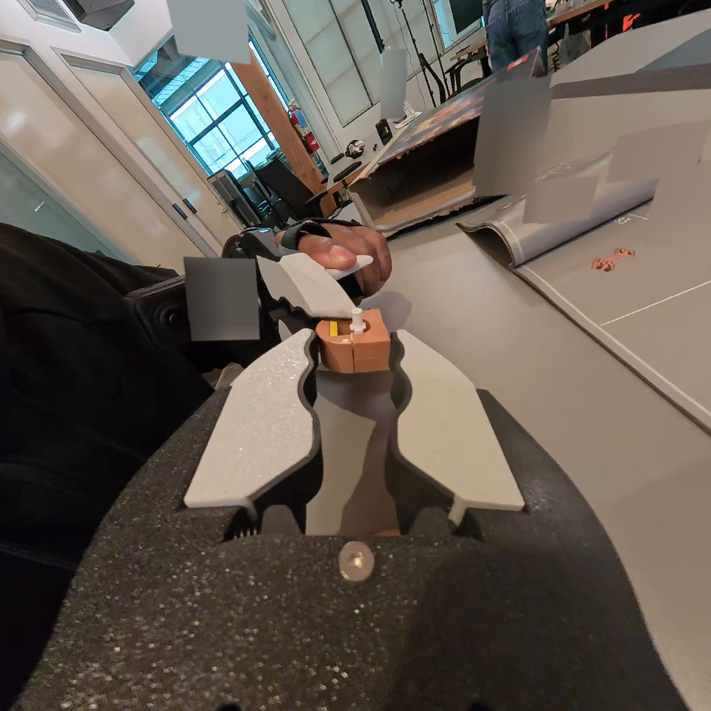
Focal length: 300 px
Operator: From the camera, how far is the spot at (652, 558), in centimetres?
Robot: approximately 10.8 centimetres
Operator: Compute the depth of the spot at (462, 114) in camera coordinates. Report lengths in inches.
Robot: approximately 16.7 inches
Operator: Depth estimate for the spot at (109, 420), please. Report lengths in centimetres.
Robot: approximately 23.7 centimetres
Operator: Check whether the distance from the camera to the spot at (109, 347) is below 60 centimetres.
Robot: yes
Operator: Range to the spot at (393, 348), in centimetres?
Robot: approximately 12.5 centimetres
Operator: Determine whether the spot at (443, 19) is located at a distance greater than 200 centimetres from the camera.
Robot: yes
